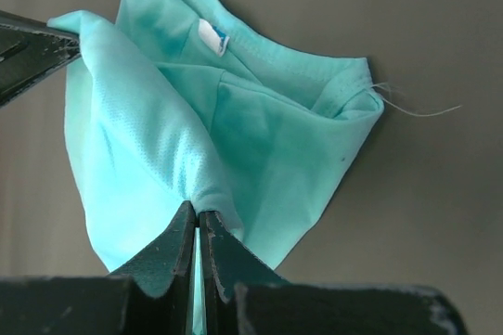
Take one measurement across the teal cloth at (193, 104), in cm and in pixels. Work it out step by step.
Real size ≈ 15.9 cm
Edge pixels: (101, 257), (243, 23)
Size in pixels = √((243 − 101)² + (257 − 23)²) = 274 px
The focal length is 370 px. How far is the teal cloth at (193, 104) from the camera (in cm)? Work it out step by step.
Depth = focal length × real size / size in pixels = 370 × 15.9 / 274 = 21.5 cm
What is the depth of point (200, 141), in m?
0.157
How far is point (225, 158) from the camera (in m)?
0.223
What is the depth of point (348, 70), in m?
0.182
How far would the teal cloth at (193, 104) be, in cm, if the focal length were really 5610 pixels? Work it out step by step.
Depth = focal length × real size / size in pixels = 5610 × 15.9 / 274 = 325.5 cm
